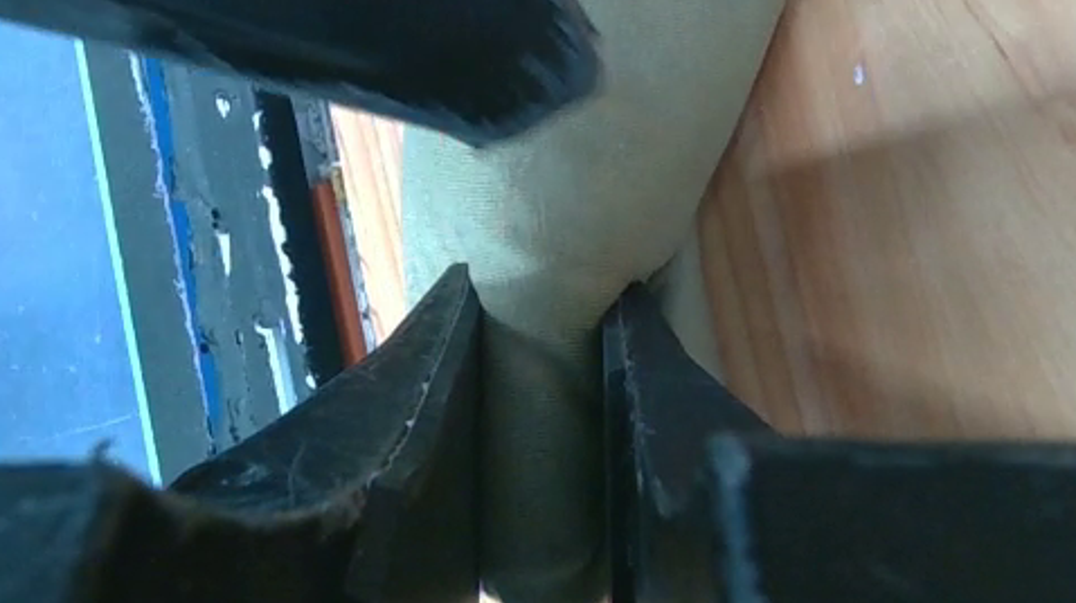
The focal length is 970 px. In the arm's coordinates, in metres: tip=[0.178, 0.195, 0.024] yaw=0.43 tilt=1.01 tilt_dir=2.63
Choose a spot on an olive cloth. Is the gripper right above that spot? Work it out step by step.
Olive cloth: pixel (557, 208)
Spot straight below the gripper: (632, 276)
Offset right in the image ≈ 0.016 m (as if seen from straight overhead; perspective puts the point's pixel left of the landing spot)
Offset up in the image ≈ 0.017 m
Image right, in the arm's axes = (cos(yaw), sin(yaw)) = (cos(0.43), sin(0.43)) = (0.909, 0.417)
Image up, in the arm's axes = (-sin(yaw), cos(yaw)) = (-0.417, 0.909)
Move = offset right × image right + offset up × image up = 0.016 × (0.909, 0.417) + 0.017 × (-0.417, 0.909) = (0.007, 0.022) m
Target = tip + move = (0.178, 0.195) + (0.007, 0.022) = (0.185, 0.217) m
Length of the move = √(0.007² + 0.022²) = 0.023 m
Lined up (within 0.02 m)? 0.023 ≥ 0.02, so no
